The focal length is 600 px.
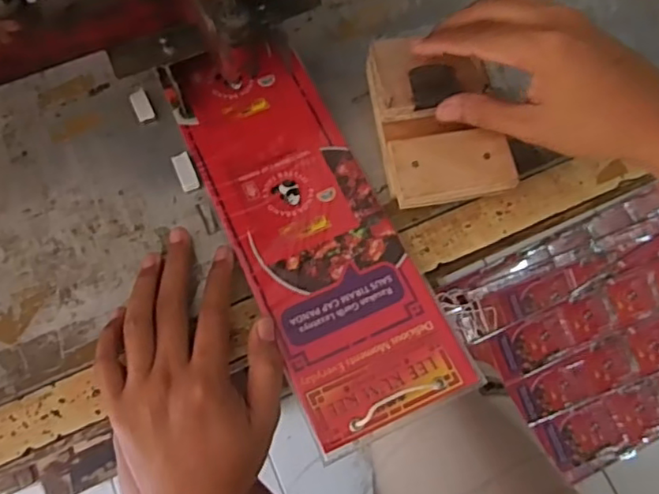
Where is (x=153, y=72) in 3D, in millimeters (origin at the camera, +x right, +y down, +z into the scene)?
(-136, -134, 461)

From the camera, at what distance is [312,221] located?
16.39 inches

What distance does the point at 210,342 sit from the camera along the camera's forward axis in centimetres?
36.3

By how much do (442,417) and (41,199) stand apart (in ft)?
1.290

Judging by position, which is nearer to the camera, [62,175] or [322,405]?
[322,405]

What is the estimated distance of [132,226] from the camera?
1.362 feet

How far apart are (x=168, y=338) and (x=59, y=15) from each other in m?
0.215

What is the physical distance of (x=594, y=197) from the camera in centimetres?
44.1

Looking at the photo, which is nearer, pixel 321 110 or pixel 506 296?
pixel 321 110

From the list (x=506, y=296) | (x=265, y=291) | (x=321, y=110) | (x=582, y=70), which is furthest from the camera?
(x=506, y=296)

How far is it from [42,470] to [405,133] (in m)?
1.136

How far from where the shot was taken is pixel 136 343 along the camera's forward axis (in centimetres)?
36.3

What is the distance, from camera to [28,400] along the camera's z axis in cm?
37.4

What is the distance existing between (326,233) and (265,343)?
89mm

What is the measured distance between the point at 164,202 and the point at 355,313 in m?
0.156

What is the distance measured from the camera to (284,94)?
17.97 inches

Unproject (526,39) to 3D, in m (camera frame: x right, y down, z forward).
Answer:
(0.115, -0.122, 0.355)

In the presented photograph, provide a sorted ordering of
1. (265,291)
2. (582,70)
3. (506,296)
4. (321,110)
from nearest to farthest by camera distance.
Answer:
1. (582,70)
2. (265,291)
3. (321,110)
4. (506,296)

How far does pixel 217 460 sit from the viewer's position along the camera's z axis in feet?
1.174

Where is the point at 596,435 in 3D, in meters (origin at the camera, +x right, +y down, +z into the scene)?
(0.543, 0.385, 1.238)

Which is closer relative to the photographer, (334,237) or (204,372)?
(204,372)

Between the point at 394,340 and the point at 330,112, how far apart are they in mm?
182

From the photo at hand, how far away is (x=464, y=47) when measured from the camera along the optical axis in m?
0.380
